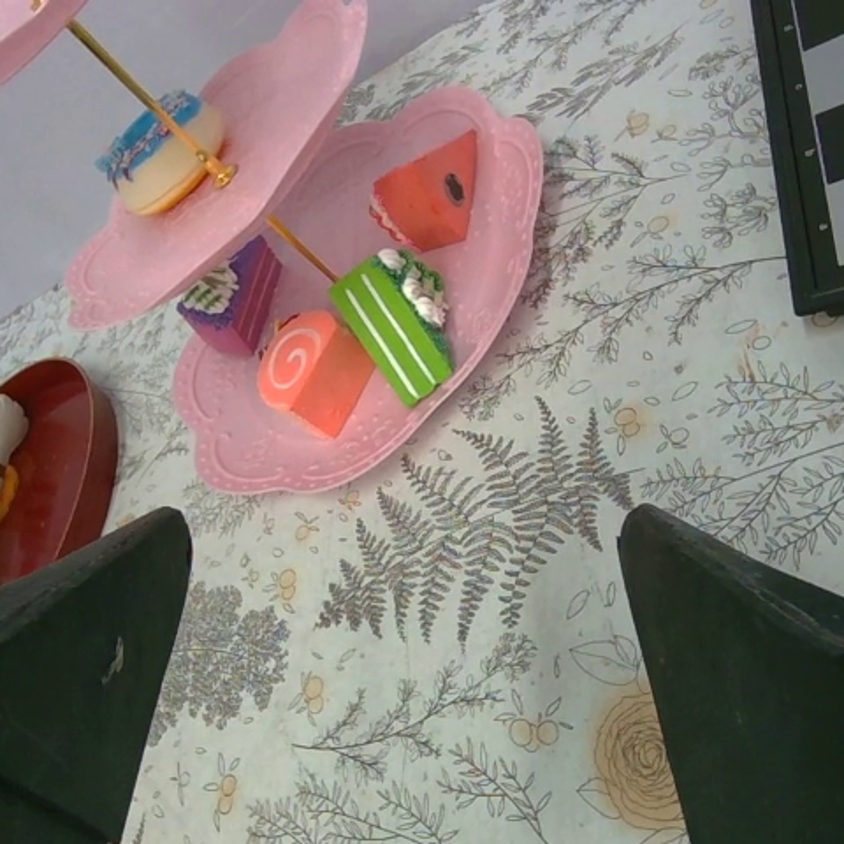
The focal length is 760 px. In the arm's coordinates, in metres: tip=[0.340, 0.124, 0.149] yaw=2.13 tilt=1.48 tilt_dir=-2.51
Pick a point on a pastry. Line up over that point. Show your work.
Pastry: pixel (227, 303)
Going straight down, the gripper lands at: (675, 681)
Gap right in the picture ≈ -0.209 m
Gap up in the picture ≈ 0.247 m
Picture right, in the arm's axes = (cos(yaw), sin(yaw)) = (cos(2.13), sin(2.13)) = (-0.531, 0.848)
Picture up, in the arm's axes = (-sin(yaw), cos(yaw)) = (-0.848, -0.531)
Move = gap right · picture right + gap up · picture up = -0.209 · (-0.531, 0.848) + 0.247 · (-0.848, -0.531) = (-0.098, -0.308) m
Goal = tip + move = (0.340, 0.124) + (-0.098, -0.308) = (0.242, -0.184) m
Distance to move = √((-0.098)² + (-0.308)²) = 0.323 m
Lined up already (within 0.02 m)? 0.323 ≥ 0.02, so no
